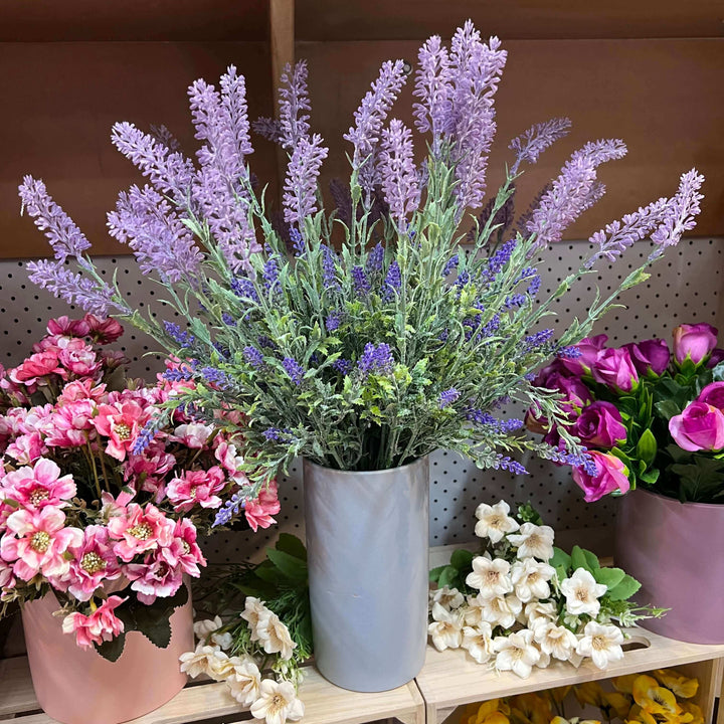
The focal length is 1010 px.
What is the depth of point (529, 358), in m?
0.881
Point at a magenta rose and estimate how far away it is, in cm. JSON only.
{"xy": [602, 477], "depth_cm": 94.6}
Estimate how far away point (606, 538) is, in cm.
125.6
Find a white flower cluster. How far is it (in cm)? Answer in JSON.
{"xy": [522, 603], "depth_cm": 101.7}
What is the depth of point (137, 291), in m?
1.086
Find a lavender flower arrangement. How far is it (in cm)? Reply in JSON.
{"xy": [362, 268], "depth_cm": 83.7}
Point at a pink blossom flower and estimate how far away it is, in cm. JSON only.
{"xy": [91, 563], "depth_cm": 83.3}
